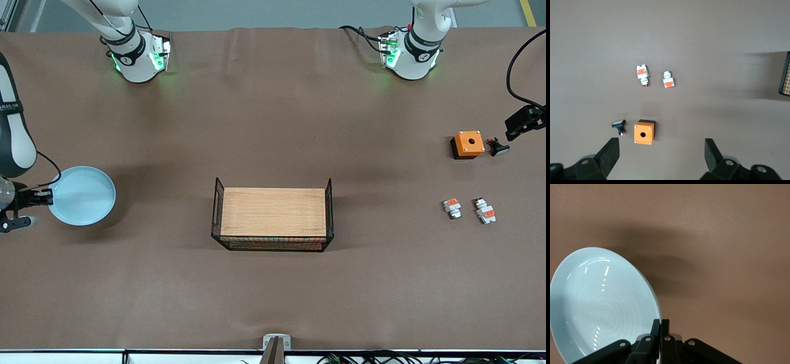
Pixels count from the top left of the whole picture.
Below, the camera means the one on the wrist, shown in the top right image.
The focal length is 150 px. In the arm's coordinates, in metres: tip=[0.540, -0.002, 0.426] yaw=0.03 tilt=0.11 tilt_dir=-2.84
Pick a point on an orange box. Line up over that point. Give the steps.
Orange box: pixel (644, 132)
Where the gripper would land: (680, 94)
Error right in the image ≈ -0.138 m
Error up in the image ≈ -0.141 m
Image right, in the arm's axes = (cos(yaw), sin(yaw)) = (cos(0.03), sin(0.03)) = (1.000, 0.030)
Image up, in the arm's axes = (-sin(yaw), cos(yaw)) = (-0.030, 1.000)
Move = error right · image right + error up · image up = -0.138 · (1.000, 0.030) + (-0.141) · (-0.030, 1.000) = (-0.134, -0.145) m
Goal = tip + move = (0.540, -0.002) + (-0.134, -0.145) = (0.406, -0.147) m
Distance to move = √((-0.134)² + (-0.145)²) = 0.197 m
Lined up before moving (within 0.02 m)? 0.197 ≥ 0.02, so no
